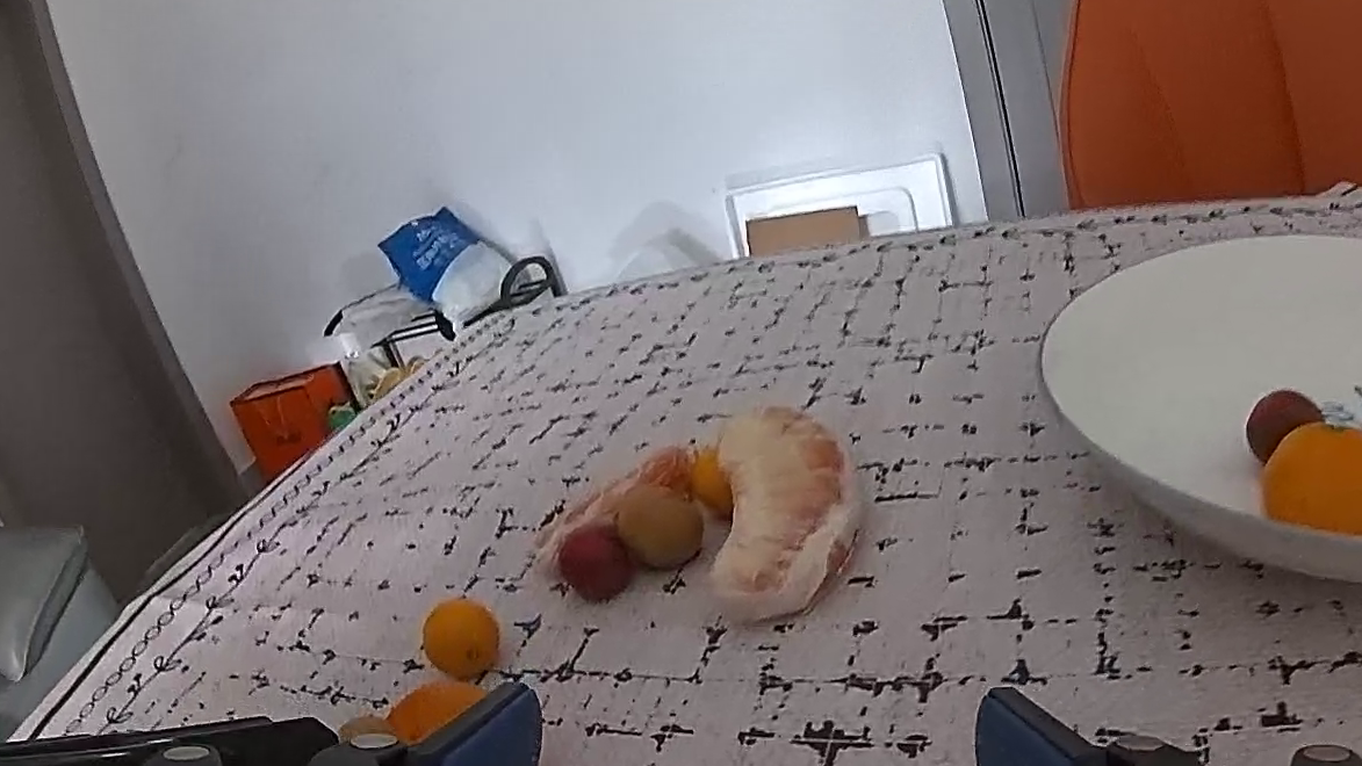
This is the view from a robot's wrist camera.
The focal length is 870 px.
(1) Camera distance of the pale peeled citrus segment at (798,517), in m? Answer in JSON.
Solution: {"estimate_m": 0.254}
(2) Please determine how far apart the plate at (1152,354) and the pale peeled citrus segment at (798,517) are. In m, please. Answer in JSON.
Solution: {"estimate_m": 0.143}
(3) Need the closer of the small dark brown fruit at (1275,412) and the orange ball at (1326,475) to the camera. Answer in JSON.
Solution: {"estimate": "orange ball"}
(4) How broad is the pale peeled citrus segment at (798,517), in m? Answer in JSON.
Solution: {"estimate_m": 0.038}
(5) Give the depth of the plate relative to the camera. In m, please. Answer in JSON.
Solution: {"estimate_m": 0.283}
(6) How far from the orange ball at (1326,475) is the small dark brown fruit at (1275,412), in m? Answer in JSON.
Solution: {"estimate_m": 0.047}
